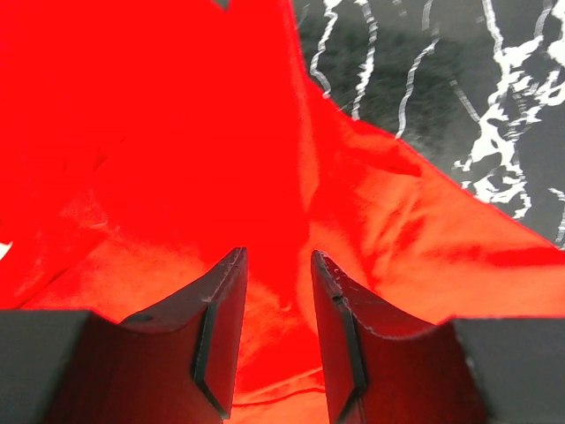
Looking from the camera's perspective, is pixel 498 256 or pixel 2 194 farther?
pixel 498 256

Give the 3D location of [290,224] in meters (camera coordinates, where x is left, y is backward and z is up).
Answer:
(-0.004, -0.180, -0.005)

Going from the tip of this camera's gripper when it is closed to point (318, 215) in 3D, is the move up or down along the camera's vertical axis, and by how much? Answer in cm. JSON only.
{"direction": "up", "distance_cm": 1.9}

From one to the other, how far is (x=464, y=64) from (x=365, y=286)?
0.442 ft

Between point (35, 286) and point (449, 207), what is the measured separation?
22.7cm

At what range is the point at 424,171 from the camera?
18.3 cm

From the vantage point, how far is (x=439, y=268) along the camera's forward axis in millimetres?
210

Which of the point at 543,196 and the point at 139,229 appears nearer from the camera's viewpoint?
the point at 139,229

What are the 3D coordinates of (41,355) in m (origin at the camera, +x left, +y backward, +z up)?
(0.023, -0.032, -0.013)

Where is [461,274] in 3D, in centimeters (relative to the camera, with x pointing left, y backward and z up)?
(-11.2, -21.6, -3.7)

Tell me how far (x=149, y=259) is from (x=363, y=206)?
115 millimetres

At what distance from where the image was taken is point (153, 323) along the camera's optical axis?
0.225ft

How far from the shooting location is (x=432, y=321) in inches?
8.87

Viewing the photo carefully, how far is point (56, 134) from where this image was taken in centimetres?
15.5

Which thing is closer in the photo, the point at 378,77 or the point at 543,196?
the point at 378,77

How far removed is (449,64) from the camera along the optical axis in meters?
0.18

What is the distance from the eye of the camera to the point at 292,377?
0.672 feet

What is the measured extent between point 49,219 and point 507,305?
0.928 feet

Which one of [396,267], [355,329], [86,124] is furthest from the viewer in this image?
[396,267]

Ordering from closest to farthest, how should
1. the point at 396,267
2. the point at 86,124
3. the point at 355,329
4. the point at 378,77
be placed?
the point at 355,329 < the point at 86,124 < the point at 378,77 < the point at 396,267

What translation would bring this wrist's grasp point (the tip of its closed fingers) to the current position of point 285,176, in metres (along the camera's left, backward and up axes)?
(-0.003, -0.022, 0.039)

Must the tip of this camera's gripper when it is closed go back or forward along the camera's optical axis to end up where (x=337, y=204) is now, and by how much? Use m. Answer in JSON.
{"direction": "forward", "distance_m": 0.032}

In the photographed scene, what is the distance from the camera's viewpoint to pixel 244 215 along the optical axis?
17.7cm

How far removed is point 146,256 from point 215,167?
0.194 ft

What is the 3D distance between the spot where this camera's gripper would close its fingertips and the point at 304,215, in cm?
3.7

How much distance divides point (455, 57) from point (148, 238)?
0.614 feet

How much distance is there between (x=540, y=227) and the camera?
0.765 feet
